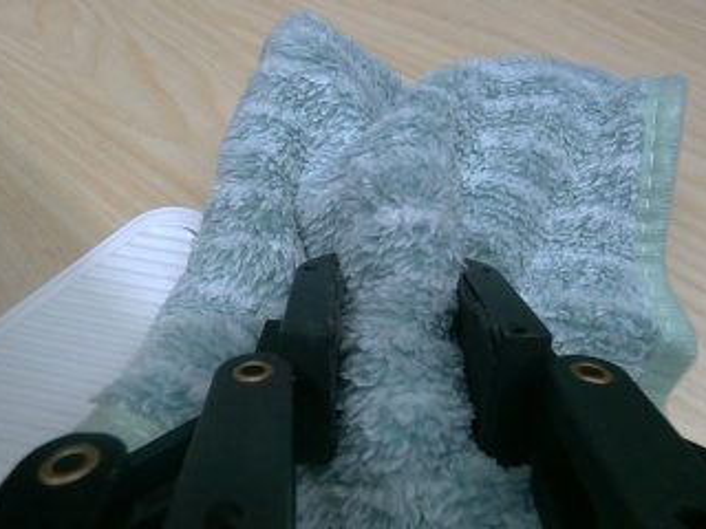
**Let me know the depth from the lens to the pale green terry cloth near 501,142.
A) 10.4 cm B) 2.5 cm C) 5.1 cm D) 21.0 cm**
A) 10.4 cm

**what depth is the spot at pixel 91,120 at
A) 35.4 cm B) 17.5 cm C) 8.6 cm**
B) 17.5 cm

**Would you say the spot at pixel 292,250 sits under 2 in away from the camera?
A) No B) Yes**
A) No

